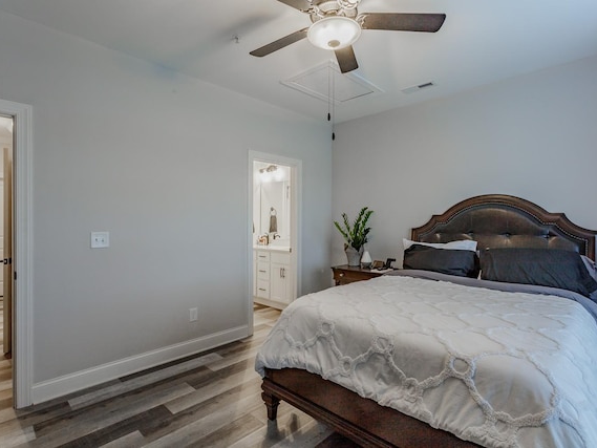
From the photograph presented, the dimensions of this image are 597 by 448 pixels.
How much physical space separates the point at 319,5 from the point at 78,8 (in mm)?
1612

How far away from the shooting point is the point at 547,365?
1.26 metres

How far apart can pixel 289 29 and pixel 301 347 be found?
7.20ft

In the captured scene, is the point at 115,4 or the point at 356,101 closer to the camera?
the point at 115,4

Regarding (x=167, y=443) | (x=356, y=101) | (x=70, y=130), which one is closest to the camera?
(x=167, y=443)

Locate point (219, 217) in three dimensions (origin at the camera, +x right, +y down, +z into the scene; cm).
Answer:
(-82, -7, 347)

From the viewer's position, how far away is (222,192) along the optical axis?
3486mm

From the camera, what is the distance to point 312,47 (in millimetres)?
2668

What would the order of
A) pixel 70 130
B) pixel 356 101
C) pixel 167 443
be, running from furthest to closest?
1. pixel 356 101
2. pixel 70 130
3. pixel 167 443

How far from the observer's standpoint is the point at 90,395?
2.47 m

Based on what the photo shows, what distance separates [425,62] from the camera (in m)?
2.89

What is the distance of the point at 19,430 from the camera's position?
6.69 ft

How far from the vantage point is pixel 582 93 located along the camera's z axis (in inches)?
113

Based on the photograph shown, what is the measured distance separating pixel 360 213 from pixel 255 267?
190 centimetres

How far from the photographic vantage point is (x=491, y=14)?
223 centimetres

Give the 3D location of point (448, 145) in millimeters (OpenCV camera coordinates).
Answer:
(1662, -873, 3692)

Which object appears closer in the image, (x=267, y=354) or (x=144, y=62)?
(x=267, y=354)

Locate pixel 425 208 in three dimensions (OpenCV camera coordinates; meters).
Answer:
(1.47, -0.18, 3.87)

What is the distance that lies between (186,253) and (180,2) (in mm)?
2039

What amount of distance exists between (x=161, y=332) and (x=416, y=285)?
90.1 inches

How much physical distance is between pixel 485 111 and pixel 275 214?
10.9ft

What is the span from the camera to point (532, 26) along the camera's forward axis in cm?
238

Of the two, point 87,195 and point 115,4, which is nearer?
point 115,4
